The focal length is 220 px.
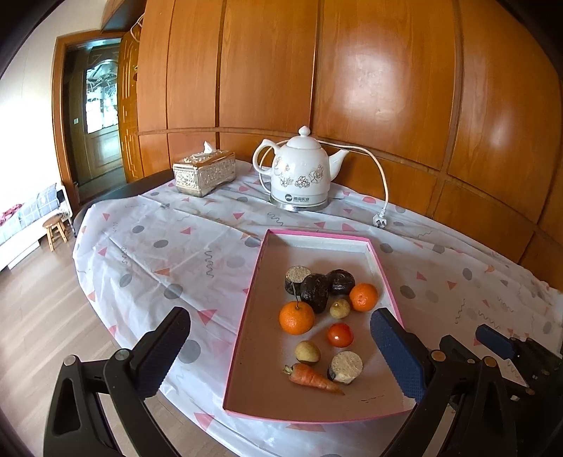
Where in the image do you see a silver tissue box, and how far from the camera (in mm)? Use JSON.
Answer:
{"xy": [204, 174], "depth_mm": 543}

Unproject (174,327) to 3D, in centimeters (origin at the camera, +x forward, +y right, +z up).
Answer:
(8.8, -4.9, -3.9)

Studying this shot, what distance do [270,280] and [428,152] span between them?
492 millimetres

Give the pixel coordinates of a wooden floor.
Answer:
[42,309]

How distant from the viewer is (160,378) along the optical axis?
6.7 centimetres

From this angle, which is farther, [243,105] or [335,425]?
[243,105]

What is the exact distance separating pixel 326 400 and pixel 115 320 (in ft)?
1.012

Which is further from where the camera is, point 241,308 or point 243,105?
point 243,105

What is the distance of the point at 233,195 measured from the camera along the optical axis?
1.848 ft

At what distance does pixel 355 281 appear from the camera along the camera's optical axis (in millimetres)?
316

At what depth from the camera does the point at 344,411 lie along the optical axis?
0.525 ft

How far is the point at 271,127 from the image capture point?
0.612 meters

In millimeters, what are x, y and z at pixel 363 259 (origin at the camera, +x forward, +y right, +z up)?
(360, 147, -27)

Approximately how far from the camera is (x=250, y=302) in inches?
10.14

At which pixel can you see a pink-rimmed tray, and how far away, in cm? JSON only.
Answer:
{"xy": [246, 309], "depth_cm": 23.8}

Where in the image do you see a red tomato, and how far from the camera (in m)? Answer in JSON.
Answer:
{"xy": [340, 334], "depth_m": 0.216}

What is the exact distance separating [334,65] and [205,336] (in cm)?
66.0

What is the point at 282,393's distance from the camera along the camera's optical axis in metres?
0.179

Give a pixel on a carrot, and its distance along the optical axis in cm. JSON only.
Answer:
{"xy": [311, 378], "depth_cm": 17.8}

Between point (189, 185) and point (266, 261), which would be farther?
point (189, 185)

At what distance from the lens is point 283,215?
47.7 centimetres

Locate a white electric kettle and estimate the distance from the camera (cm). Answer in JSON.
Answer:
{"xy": [299, 175], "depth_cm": 46.1}

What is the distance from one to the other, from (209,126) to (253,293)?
73.3cm
